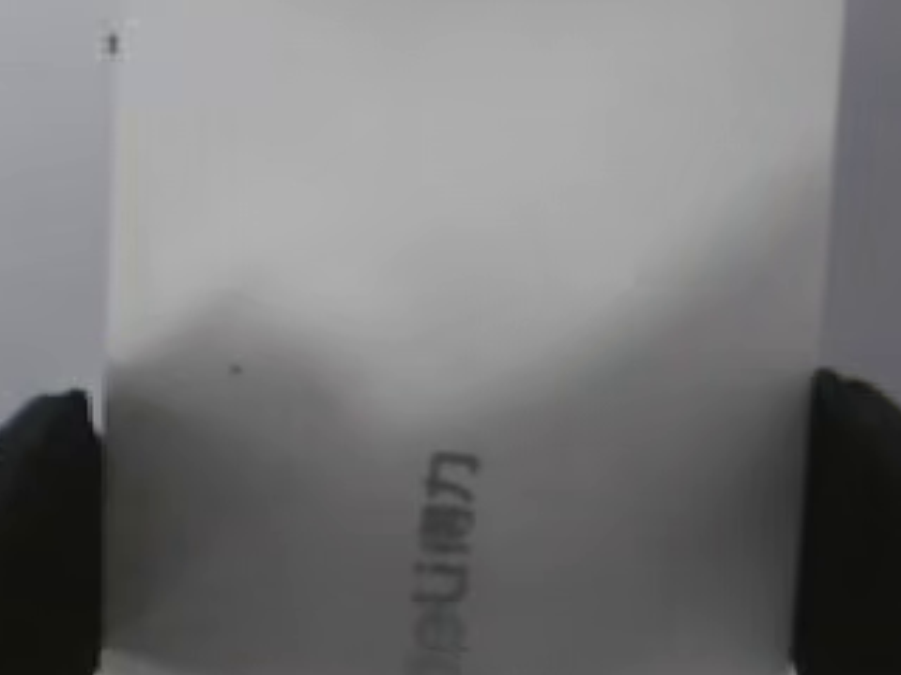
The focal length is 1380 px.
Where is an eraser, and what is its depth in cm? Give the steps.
Location: (468, 271)
Opposite edges: (109, 349), (810, 371)
Size in pixels = sqrt((810 - 109)^2 + (371 - 349)^2) = 701 px
Physical size ≈ 5.7 cm
Depth = focal length * physical size / size in pixels = 1380 * 5.7 / 701 = 11.2 cm
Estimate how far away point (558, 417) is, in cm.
10.9
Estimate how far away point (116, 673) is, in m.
0.112
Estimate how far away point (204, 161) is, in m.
0.110
